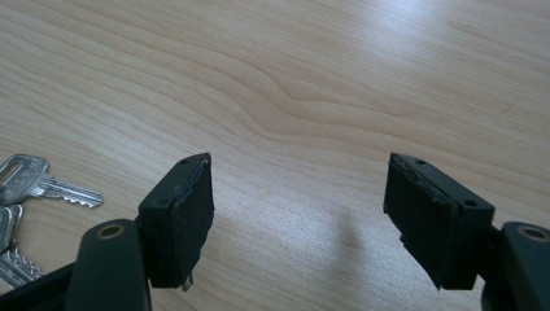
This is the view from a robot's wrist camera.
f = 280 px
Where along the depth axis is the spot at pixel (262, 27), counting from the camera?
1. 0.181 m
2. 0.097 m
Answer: 1
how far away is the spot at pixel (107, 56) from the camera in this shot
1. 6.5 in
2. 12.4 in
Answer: 1
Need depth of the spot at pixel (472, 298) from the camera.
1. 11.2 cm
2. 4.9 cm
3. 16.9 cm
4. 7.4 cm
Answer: 1
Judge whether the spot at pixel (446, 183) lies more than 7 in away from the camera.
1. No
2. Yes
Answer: 1
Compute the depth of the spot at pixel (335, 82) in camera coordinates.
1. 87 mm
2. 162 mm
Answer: 2
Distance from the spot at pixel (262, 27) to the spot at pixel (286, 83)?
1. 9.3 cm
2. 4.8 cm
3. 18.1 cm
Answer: 2
